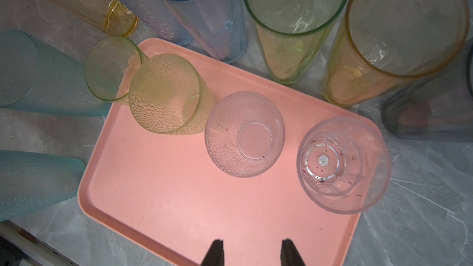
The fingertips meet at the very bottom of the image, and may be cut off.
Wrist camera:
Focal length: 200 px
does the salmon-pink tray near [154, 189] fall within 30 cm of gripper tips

Yes

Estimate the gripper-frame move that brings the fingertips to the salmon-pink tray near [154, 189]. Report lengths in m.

0.153 to the left, then 0.109 down, then 0.170 forward

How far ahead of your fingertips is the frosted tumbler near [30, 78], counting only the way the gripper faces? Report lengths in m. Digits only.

0.141

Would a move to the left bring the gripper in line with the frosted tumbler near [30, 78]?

Yes

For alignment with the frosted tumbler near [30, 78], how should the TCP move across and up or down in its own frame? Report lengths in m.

0.232 to the left, then 0.048 up

